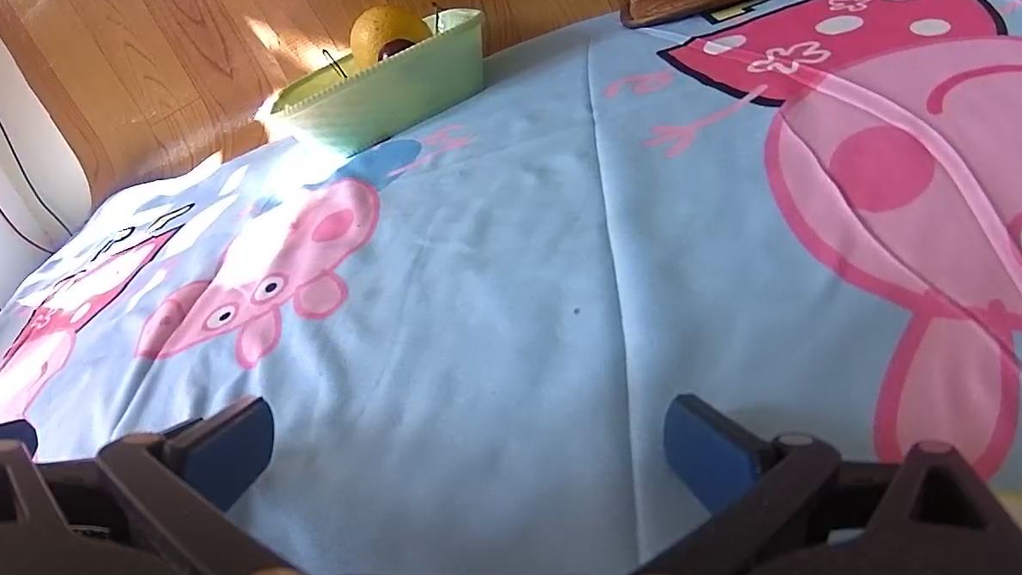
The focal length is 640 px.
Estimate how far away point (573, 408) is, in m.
0.18
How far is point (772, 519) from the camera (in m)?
0.07
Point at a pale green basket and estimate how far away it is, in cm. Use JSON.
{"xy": [345, 117], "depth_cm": 43.5}
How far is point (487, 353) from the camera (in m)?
0.21
